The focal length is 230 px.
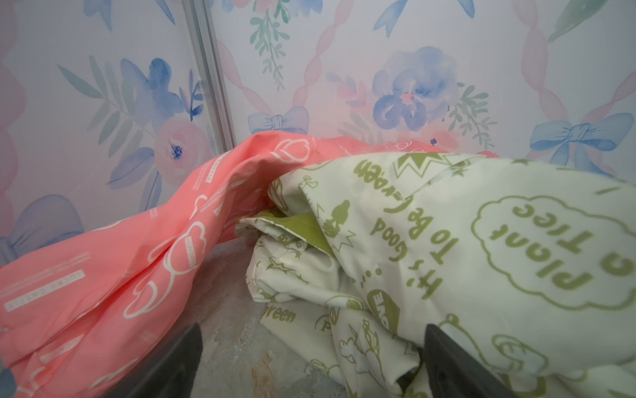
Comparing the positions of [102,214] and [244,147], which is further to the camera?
[102,214]

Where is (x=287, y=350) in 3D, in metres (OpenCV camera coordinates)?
(-0.027, 0.123, 0.195)

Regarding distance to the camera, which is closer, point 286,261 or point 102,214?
point 286,261

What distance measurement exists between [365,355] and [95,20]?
0.443 metres

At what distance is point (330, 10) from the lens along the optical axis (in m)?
0.412

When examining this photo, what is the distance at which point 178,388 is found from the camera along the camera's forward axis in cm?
7.8

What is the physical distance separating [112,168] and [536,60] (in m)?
0.670

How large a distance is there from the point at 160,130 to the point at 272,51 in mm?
251

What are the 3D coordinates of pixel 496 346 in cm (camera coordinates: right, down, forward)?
(6.9, 5.3, 8.9)

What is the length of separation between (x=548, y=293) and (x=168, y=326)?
212mm

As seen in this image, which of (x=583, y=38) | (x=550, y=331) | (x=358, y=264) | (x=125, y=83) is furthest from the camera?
(x=583, y=38)

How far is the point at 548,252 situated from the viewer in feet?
0.292

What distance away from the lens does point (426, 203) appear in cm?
12.0

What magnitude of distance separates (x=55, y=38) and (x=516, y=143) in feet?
2.291

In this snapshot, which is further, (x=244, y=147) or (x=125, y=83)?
(x=125, y=83)

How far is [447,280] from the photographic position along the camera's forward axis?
104mm

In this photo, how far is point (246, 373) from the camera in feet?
0.596

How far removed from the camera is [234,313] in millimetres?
228

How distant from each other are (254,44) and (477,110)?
1.451ft

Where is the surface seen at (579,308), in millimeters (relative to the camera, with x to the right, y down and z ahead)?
(87, 34, 78)

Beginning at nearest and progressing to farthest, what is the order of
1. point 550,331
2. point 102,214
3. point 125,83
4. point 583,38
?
point 550,331 < point 102,214 < point 125,83 < point 583,38

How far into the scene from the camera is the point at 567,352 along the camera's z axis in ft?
0.258

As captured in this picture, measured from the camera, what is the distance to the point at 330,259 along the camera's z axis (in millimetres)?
167
